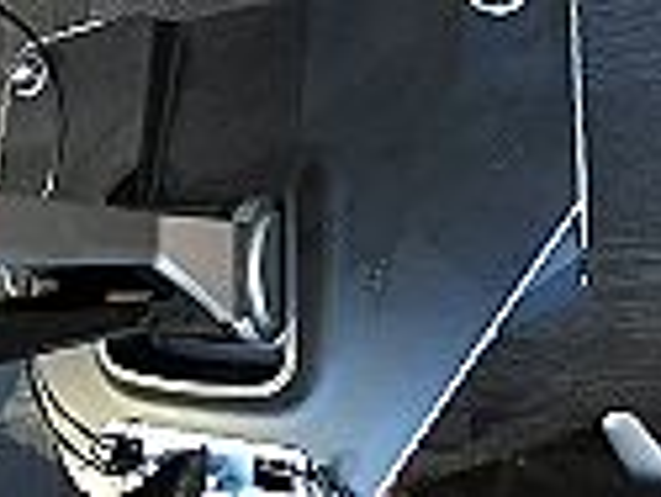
Prompt: Point (378, 224) is how far from the camera, in metres? Round it. Just the number.
Response: 0.42

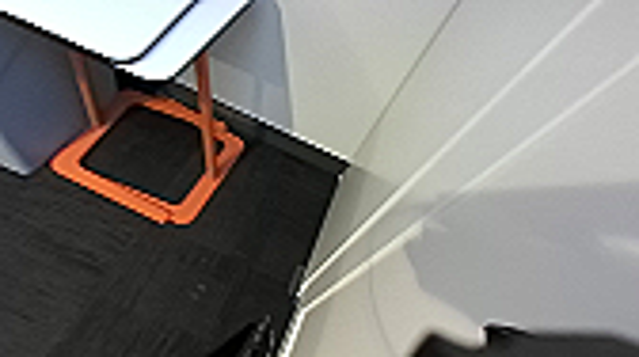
Prompt: Point (340, 108) is how far from the camera, in metres? Round it. Just the number.
Response: 1.17

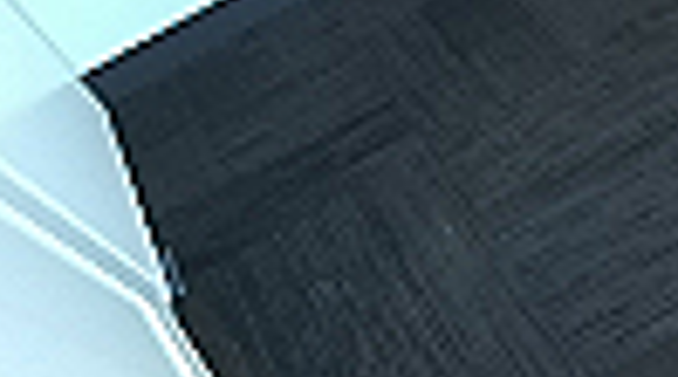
Prompt: Point (373, 10) is how far from the camera, in metres? Round it. Just the number.
Response: 1.30

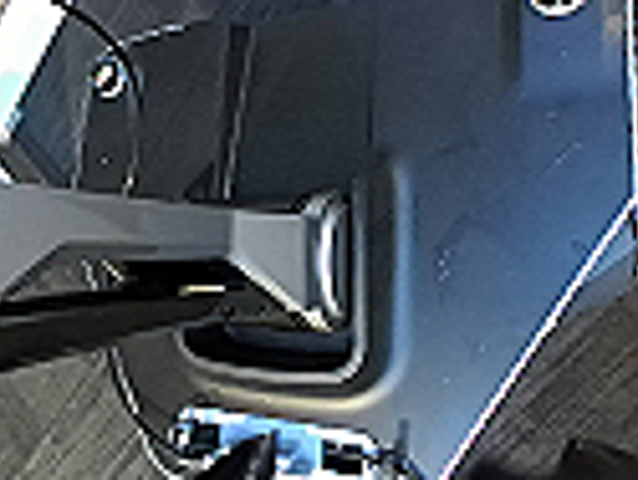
Prompt: Point (477, 155) is how far from the camera, in metres? Round it. Just the number.
Response: 0.39

